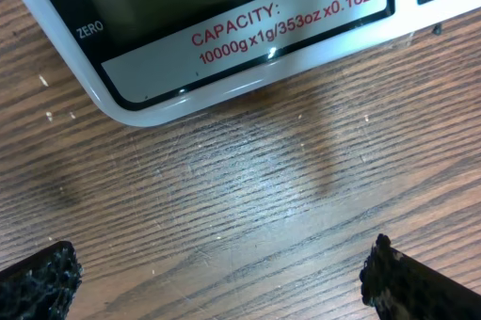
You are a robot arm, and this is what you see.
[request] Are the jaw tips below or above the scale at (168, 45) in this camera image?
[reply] below
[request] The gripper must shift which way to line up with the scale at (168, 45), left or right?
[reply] left
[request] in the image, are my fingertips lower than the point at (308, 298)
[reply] no
